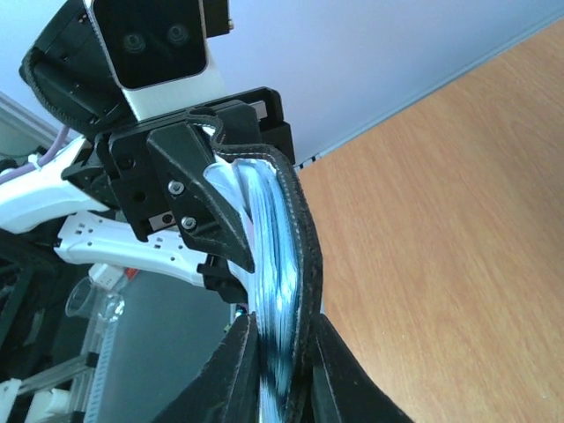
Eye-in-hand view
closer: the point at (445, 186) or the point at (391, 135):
the point at (445, 186)
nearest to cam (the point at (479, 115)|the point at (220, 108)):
the point at (220, 108)
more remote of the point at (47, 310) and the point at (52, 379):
the point at (47, 310)
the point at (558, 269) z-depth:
35.7 centimeters
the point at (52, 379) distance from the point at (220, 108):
90.1 centimeters
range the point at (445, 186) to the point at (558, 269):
16.8 centimeters
